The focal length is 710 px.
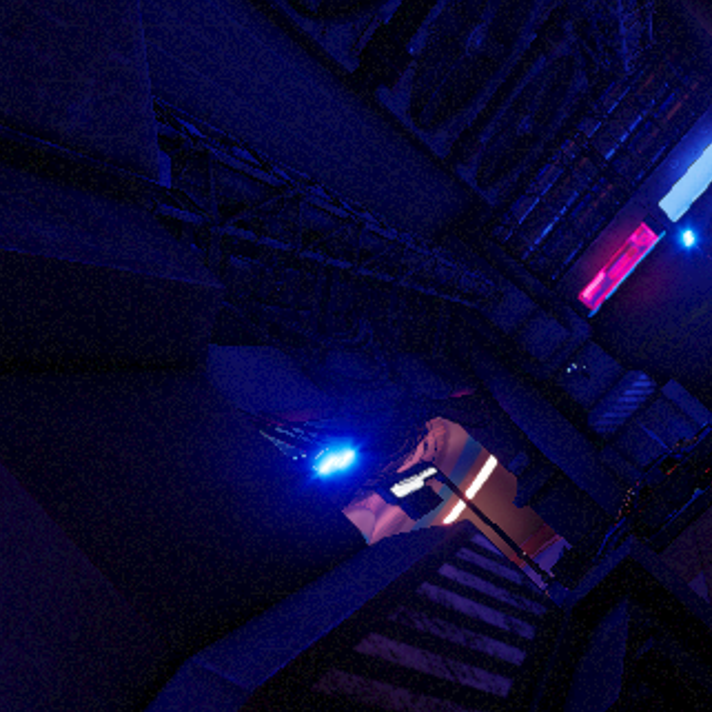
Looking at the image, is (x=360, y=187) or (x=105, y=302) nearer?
(x=105, y=302)

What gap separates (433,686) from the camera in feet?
9.98

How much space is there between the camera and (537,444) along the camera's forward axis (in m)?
27.7

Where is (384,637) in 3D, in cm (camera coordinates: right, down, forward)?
(14, 131, 314)

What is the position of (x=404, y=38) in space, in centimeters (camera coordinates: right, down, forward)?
(109, -633, 1549)

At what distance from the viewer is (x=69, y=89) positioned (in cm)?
513

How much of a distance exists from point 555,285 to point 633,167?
543 cm

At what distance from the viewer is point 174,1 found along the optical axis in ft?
40.2

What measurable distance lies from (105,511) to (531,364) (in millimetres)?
25975

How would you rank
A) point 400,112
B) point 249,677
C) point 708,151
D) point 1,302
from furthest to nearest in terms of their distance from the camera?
point 708,151, point 400,112, point 1,302, point 249,677

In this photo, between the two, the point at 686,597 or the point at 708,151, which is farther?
the point at 708,151

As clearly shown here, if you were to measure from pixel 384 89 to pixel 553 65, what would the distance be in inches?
379

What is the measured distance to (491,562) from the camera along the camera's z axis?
4.66m

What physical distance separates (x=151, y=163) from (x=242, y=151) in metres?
5.74

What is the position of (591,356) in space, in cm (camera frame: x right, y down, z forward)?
(932, 10, 2741)

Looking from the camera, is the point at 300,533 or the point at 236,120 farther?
the point at 236,120

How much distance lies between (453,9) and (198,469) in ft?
49.8

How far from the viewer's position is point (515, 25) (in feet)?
62.3

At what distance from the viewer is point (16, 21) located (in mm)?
4589

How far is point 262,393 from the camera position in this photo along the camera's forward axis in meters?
14.7

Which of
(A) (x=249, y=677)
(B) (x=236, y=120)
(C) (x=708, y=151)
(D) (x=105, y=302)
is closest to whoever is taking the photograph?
(A) (x=249, y=677)

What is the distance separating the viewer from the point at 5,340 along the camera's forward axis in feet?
13.2

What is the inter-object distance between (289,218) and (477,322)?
16.9 meters
